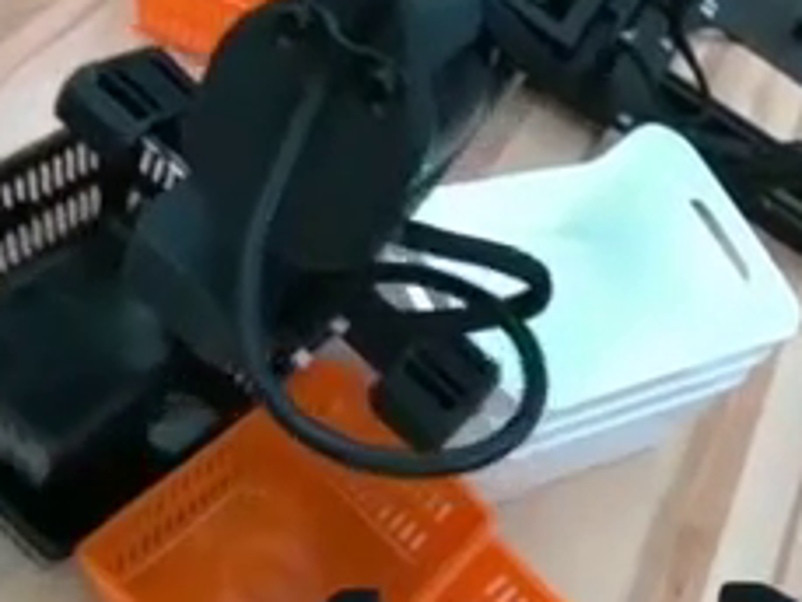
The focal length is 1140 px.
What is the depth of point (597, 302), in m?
0.542
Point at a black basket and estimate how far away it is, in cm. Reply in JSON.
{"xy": [40, 383], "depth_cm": 41.4}
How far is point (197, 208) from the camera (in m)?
0.334
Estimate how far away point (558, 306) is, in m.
0.528
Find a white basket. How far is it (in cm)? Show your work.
Location: (670, 309)
Opposite edges: (570, 171), (651, 442)
Size in pixels = √((651 − 570)² + (442 − 171)²) = 283 px
Actual size ≈ 14.7 cm
Depth = focal length × actual size / size in pixels = 1140 × 14.7 / 283 = 59.2 cm
